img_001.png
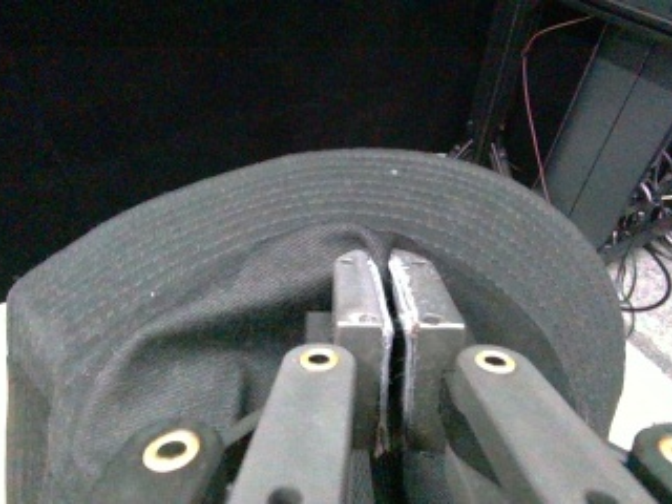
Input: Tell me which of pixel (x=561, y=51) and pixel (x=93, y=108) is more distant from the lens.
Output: pixel (x=561, y=51)
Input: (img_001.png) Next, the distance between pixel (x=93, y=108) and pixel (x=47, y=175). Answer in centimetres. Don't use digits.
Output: eighteen centimetres
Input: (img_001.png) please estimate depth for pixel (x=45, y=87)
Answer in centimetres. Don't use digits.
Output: eighty-eight centimetres
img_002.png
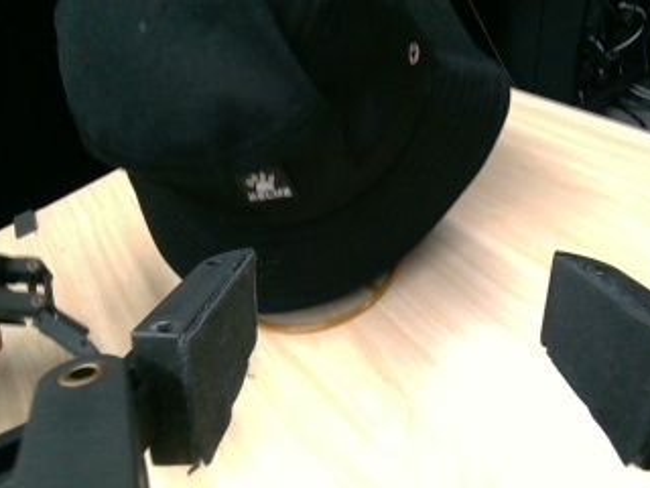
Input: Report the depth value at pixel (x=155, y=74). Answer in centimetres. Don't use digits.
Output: twenty centimetres
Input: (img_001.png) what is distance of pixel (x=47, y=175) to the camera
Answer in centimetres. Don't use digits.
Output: ninety-eight centimetres
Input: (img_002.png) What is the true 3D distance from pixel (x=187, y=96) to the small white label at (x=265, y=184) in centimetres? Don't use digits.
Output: six centimetres
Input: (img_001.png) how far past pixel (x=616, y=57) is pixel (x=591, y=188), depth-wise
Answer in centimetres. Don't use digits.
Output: eighteen centimetres
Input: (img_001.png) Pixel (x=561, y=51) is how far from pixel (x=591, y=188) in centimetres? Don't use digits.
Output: thirty-seven centimetres
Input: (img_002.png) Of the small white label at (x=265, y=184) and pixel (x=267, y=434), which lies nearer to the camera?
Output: the small white label at (x=265, y=184)
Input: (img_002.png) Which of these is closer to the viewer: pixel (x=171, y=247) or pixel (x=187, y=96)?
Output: pixel (x=187, y=96)
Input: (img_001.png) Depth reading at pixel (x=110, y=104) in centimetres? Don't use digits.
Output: ninety-five centimetres
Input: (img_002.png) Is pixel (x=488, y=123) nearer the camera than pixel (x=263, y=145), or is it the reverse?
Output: pixel (x=263, y=145)
